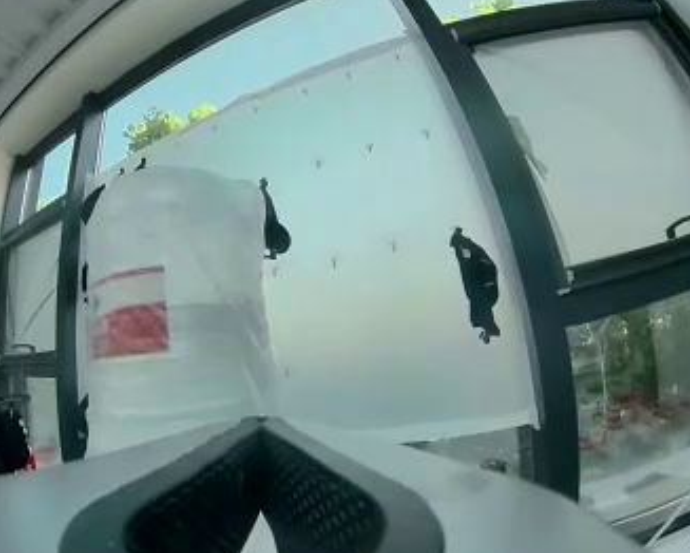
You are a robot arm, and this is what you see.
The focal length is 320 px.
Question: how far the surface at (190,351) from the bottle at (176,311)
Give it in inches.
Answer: 1.9 in

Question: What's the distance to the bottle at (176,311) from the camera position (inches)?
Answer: 12.2 in from the camera.

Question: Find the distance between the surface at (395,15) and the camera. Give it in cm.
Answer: 106.1 cm from the camera.

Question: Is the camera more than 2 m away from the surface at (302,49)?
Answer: no

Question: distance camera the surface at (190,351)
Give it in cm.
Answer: 30.6 cm from the camera.

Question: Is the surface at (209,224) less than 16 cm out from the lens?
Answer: no

